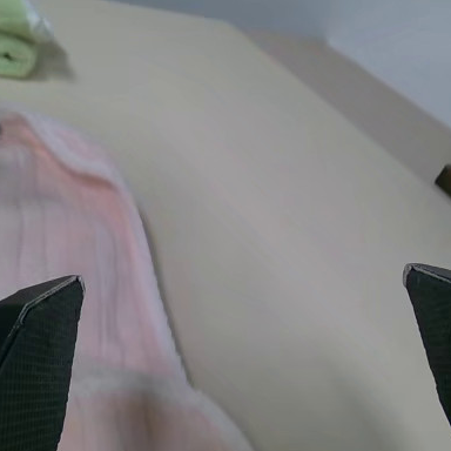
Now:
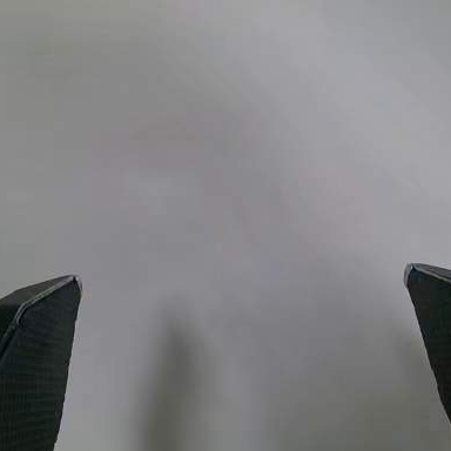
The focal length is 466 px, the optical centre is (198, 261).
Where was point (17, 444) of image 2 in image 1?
on the gripper
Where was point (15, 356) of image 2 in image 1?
on the gripper
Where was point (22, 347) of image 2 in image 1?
on the gripper
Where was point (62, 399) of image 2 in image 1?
on the gripper
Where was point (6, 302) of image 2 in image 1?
on the gripper
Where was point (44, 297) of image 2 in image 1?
on the gripper
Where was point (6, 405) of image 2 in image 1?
on the gripper
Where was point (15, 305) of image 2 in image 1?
on the gripper
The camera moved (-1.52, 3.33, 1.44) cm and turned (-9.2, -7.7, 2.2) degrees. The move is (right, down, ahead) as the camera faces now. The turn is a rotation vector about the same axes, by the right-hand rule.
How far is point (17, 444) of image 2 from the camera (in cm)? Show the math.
Match in image 1: it moves with the camera, so can't triangulate
Depth by eye ≈ 6.7 cm
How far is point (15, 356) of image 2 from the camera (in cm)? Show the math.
Match in image 1: it moves with the camera, so can't triangulate
Depth by eye ≈ 6.8 cm
